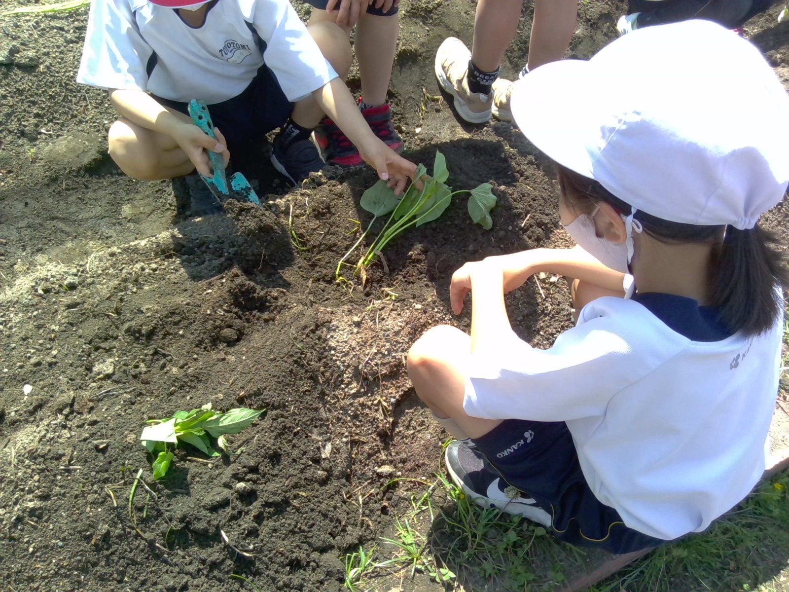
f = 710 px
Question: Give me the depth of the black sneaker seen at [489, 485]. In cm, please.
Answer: 104.7 centimeters

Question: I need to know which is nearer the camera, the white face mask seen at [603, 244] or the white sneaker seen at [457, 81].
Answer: the white face mask

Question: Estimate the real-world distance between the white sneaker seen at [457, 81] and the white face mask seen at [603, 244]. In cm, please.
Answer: 84.0 centimeters

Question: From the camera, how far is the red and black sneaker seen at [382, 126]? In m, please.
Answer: 1.463 meters

